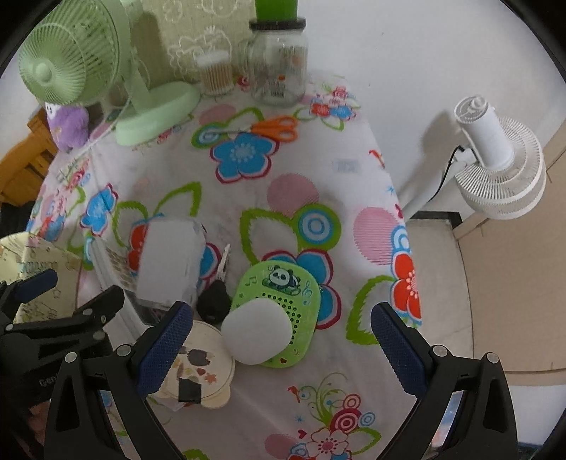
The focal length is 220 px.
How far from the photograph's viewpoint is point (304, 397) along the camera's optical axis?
155mm

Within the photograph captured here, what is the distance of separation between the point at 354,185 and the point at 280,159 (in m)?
0.091

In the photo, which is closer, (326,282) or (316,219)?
(326,282)

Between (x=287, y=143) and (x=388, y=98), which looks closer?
(x=287, y=143)

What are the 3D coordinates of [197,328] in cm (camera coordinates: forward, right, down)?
(16.5, -7.1, 7.3)

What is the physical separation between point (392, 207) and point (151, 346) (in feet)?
0.810

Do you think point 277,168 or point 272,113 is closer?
point 277,168

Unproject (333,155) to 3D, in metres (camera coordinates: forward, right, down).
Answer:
(0.246, 0.064, -0.106)

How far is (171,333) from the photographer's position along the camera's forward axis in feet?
0.281

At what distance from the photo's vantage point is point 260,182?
9.13 inches

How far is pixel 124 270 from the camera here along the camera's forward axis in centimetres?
18.1

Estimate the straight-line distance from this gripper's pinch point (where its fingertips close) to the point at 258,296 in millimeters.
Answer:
55

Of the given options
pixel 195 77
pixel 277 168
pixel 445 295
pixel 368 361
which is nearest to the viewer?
pixel 368 361

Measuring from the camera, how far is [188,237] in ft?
0.585

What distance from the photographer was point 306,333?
17.0 cm

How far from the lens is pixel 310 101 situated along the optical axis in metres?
0.292

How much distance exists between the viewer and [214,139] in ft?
0.856

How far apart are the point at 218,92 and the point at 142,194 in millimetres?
223

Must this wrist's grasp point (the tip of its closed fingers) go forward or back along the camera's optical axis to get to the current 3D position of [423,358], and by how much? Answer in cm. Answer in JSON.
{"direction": "back", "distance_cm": 6.9}

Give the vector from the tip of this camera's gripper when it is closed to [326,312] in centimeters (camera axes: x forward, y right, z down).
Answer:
(5.4, 3.9, 2.6)

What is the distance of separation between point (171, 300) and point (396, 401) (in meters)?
0.229

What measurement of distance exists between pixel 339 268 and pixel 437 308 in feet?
3.421

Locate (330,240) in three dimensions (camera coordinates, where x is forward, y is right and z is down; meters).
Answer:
(0.207, 0.048, -0.002)

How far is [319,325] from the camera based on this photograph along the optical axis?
179 millimetres

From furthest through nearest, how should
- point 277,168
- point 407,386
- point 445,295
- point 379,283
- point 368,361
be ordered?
point 445,295, point 277,168, point 379,283, point 368,361, point 407,386

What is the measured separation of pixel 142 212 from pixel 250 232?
14.0 centimetres

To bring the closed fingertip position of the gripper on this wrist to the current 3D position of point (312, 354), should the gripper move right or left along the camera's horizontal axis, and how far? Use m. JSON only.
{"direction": "right", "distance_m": 0.026}
